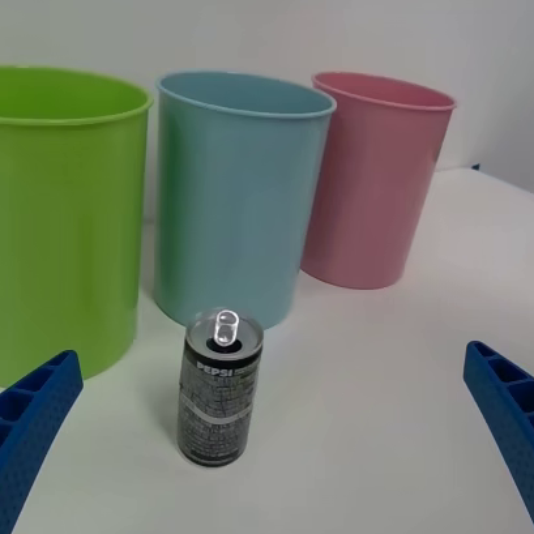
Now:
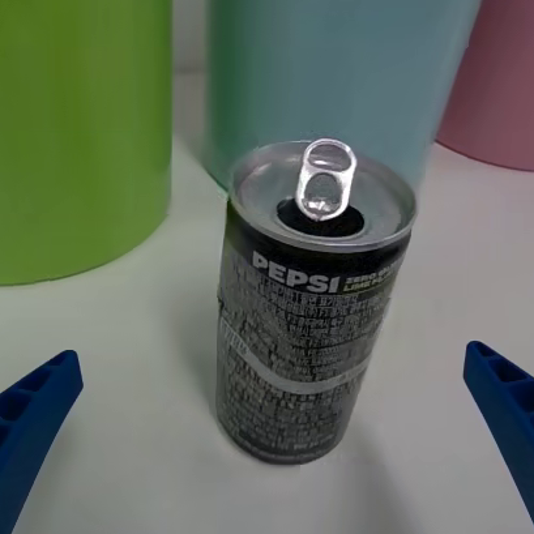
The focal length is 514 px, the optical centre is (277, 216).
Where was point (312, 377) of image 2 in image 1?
[224, 415]
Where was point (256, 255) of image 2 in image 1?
[198, 363]
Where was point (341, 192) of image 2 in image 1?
[232, 333]
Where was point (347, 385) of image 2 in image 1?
[241, 420]
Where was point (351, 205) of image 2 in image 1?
[237, 338]
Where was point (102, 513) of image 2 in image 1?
[126, 496]
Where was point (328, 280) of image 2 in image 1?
[227, 371]
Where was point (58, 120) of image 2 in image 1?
[87, 296]
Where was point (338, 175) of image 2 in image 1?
[231, 325]
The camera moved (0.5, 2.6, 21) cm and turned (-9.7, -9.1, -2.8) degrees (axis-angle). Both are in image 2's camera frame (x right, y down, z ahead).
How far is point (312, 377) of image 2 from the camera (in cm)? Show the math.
In image 1: (224, 415)
Lens distortion: small
With the camera's turn undone = (224, 415) rotated by (9.7, 9.1, 2.8) degrees = (299, 319)
Shift in y = 319 - 377 = -58 px
Pixels from centre = 319 - 216 = 103 px
Depth = (focal length * move down - pixels from centre * move ahead) / shift = (514 * 2.6 - 103 * 21) / (-58) = (1336.4 - 2163) / (-58) = -826.6 / (-58) = 14.3 cm
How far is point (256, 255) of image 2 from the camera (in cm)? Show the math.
In image 1: (198, 363)
Lens distortion: small
With the camera's turn undone = (198, 363) rotated by (9.7, 9.1, 2.8) degrees = (277, 269)
Shift in x = 277 - 256 = 21 px
Pixels from centre = 277 - 277 = 0 px
Depth = (focal length * move right - pixels from centre * move ahead) / shift = (514 * 0.5 - 0 * 21) / 21 = (257 - 0) / 21 = 257 / 21 = 12.2 cm
